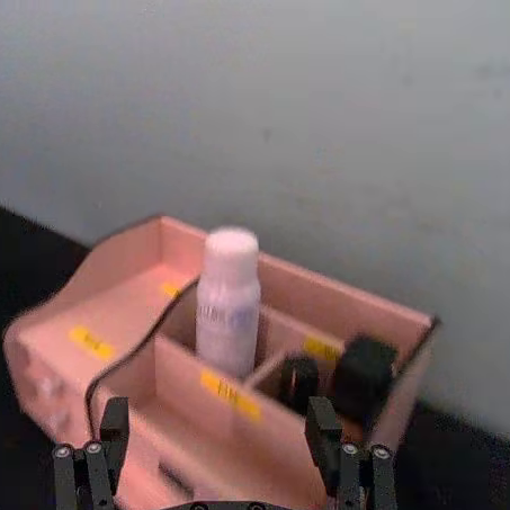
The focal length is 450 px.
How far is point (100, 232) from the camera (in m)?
0.68
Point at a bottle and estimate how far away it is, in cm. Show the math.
Position in the image: (229, 286)
Opposite edges: (198, 301), (259, 304)
Size in the image = sqrt((259 - 198)**2 + (304 - 301)**2) = 61 px
Real size ~ 4.2 cm
Depth = focal length * real size / size in the image = 450 * 4.2 / 61 = 31.0 cm
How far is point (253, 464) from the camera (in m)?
0.31
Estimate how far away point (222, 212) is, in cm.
51.1
